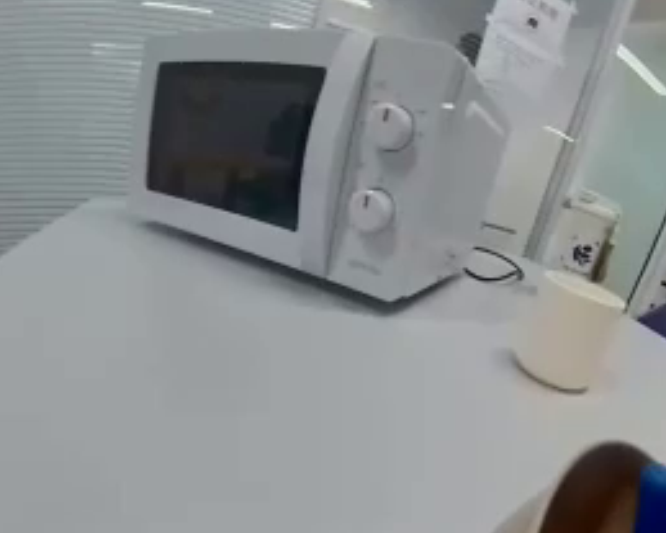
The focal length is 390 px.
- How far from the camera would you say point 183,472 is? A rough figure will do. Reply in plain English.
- The range from the camera to point 183,472 is 17 cm.
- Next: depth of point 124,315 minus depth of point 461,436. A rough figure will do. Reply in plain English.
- Measured from the camera, point 124,315 sits behind point 461,436 by 10 cm.
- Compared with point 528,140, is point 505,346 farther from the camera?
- Nope
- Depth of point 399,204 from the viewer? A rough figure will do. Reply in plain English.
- From the lens, point 399,204 is about 36 cm away.
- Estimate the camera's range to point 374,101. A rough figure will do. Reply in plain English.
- Relative to the camera, point 374,101 sits at a depth of 36 cm.
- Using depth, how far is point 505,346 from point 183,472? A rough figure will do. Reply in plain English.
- The 3D distance between point 505,346 and point 183,472 comes to 32 cm.
